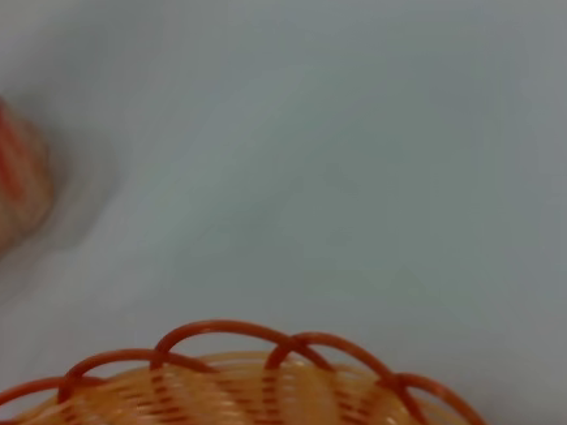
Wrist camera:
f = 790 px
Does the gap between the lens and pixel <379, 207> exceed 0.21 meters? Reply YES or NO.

YES

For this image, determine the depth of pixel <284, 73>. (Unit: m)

Roughly 0.323 meters from the viewpoint.

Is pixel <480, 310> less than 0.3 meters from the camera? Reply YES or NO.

YES

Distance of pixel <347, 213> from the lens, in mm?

Roughly 282 millimeters.

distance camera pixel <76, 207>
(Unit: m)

About 0.318 meters.

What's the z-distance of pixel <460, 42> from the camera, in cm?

Pixel <460, 42> sits about 30.5 centimeters away.

